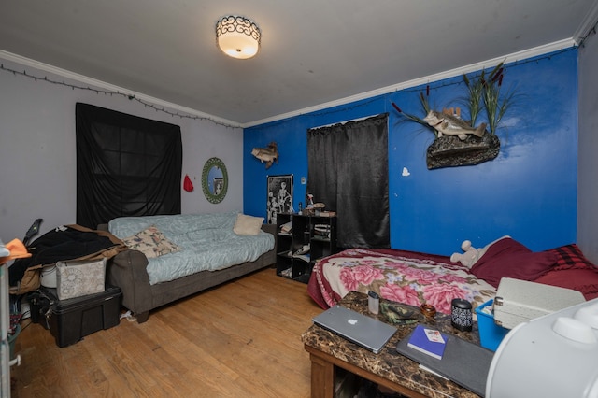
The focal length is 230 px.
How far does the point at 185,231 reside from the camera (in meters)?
3.33

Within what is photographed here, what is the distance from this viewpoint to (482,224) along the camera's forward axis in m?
2.44

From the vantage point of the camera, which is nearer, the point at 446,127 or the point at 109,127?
the point at 446,127

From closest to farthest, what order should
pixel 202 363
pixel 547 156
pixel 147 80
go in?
pixel 202 363, pixel 547 156, pixel 147 80

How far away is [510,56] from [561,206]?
150 cm

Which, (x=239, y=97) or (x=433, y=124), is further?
(x=239, y=97)

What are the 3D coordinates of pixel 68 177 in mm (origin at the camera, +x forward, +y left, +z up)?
(2674, 2659, 254)

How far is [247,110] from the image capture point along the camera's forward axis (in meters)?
3.81

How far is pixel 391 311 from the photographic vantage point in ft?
4.23

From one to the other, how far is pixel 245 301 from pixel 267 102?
8.99 feet

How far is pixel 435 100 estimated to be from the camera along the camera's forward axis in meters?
2.68

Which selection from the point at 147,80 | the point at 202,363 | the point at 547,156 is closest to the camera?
the point at 202,363

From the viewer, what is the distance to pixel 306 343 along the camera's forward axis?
1.10 m

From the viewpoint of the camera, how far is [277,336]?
1.99m

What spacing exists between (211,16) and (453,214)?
298 centimetres

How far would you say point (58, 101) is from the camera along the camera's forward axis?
102 inches

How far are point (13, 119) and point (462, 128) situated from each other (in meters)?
4.51

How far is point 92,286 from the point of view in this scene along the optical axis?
2.06 meters

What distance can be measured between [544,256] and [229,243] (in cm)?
319

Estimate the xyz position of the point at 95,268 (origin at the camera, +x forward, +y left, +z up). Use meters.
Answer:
(2.08, 1.82, -0.62)

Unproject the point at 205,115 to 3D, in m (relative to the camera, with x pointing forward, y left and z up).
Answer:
(3.96, 1.60, 1.43)

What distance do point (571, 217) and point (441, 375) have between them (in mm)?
2310

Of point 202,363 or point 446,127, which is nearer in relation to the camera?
point 202,363
